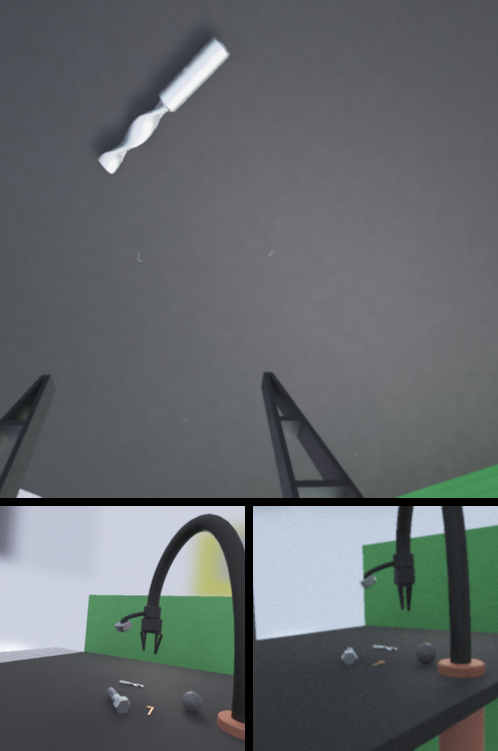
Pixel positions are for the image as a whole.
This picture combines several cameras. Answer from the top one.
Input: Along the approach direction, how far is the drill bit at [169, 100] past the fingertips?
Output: About 9.7 centimeters along the axis.
